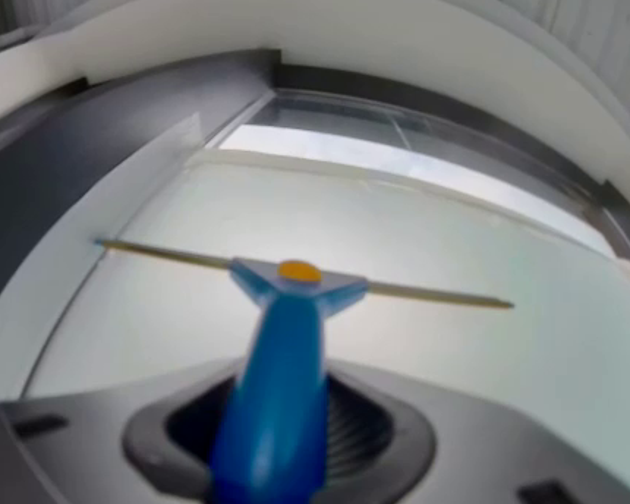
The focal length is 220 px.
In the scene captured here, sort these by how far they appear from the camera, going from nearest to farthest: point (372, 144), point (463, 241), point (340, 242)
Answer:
point (340, 242)
point (463, 241)
point (372, 144)

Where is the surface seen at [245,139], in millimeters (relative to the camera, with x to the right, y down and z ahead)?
(-128, -216, 378)

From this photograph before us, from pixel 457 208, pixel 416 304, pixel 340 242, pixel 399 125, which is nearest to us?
pixel 416 304

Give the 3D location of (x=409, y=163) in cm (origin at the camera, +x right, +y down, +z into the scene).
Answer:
(20.0, -18.2, 43.5)

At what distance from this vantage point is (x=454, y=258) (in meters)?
0.204

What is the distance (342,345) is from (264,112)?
57.8 centimetres

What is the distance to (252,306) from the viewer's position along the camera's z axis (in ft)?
0.469

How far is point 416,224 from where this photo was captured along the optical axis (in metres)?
0.227

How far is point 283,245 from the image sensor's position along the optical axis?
0.182 meters

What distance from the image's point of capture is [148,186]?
187 millimetres

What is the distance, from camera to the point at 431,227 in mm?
228

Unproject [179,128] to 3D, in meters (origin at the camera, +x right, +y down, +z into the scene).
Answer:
(-0.159, -0.152, 0.213)

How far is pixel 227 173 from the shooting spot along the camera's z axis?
0.787 feet

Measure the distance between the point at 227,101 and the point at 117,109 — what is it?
24.5 centimetres

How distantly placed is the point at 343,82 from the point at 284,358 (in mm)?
779

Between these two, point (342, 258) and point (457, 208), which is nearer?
point (342, 258)

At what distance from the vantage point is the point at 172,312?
0.128 meters

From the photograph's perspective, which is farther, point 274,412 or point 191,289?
point 191,289

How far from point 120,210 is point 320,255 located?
7.47 inches

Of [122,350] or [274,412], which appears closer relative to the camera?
[274,412]

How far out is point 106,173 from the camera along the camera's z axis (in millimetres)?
129

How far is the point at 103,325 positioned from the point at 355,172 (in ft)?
0.978

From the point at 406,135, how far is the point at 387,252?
527mm
